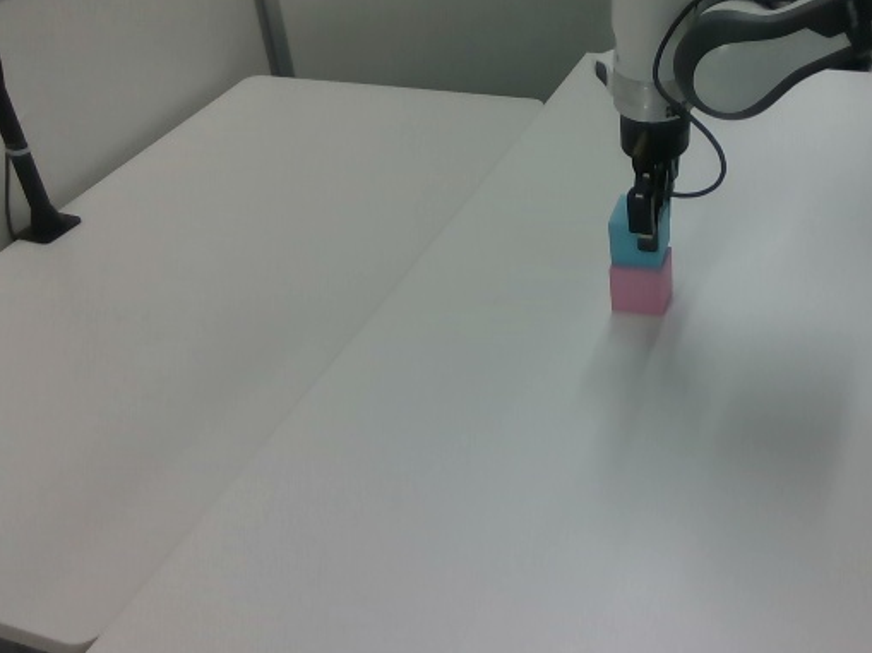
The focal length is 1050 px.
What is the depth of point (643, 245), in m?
1.19
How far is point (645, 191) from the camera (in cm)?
111.8
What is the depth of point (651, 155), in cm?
110.8
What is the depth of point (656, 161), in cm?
111.3
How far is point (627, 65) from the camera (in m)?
1.04
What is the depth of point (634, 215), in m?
1.14
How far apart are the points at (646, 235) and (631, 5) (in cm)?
27.8
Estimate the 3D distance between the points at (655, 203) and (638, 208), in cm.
3.9
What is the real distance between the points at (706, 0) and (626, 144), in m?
0.20
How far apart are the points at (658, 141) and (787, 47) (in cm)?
21.8
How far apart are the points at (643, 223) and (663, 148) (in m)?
0.09
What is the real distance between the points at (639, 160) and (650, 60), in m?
0.12
